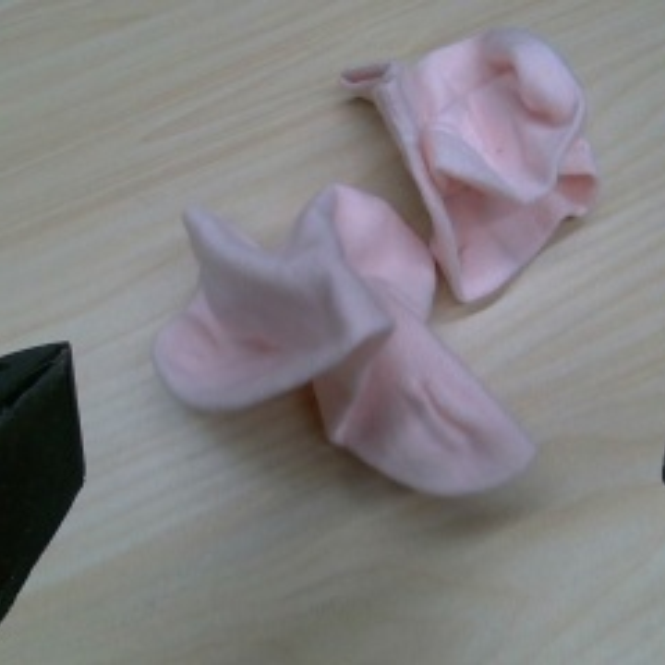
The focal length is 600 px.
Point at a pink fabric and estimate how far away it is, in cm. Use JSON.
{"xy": [480, 106], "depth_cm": 19.9}
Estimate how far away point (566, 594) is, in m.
0.15
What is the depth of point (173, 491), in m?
0.17
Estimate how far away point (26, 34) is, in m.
0.24
